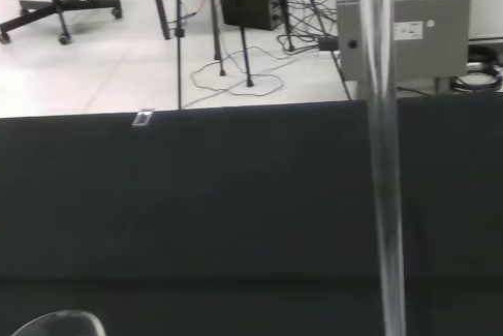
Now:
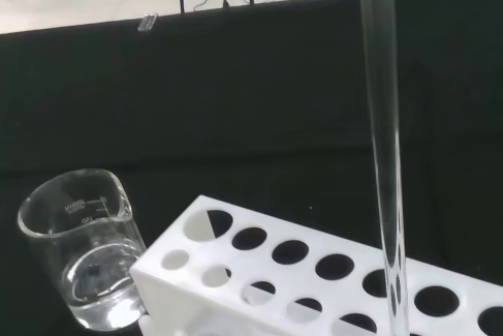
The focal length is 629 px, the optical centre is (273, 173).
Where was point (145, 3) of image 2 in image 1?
[143, 65]
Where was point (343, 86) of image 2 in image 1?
[335, 205]
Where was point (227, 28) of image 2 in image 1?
[223, 130]
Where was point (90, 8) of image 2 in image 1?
[88, 67]
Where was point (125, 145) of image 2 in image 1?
[112, 256]
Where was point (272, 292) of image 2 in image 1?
out of view
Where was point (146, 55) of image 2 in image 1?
[140, 153]
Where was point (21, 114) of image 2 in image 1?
[8, 211]
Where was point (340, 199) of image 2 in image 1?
out of view
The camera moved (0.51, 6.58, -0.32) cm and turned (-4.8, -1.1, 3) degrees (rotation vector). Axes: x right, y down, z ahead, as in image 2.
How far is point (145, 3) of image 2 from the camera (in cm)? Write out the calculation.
In image 1: (143, 65)
Lens distortion: small
With the camera's turn undone = (143, 65) rotated by (4.8, 1.1, -3) degrees = (146, 17)
Shift in y = 17 - 3 = 14 px
Pixels from centre = 17 - 173 = -156 px
Depth = (focal length * move down - pixels from centre * move ahead) / shift = (629 * 6.58 - (-156) * (-0.32)) / 14 = (4138.82 - 49.92) / 14 = 4088.9 / 14 = 292.1 cm
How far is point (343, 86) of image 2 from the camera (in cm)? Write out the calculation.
In image 1: (335, 205)
Lens distortion: small
With the camera's turn undone = (335, 205) rotated by (4.8, 1.1, -3) degrees = (347, 149)
Shift in y = 149 - 86 = 63 px
Pixels from centre = 149 - 173 = -24 px
Depth = (focal length * move down - pixels from centre * move ahead) / shift = (629 * 6.58 - (-24) * (-0.32)) / 63 = (4138.82 - 7.68) / 63 = 4131.14 / 63 = 65.6 cm
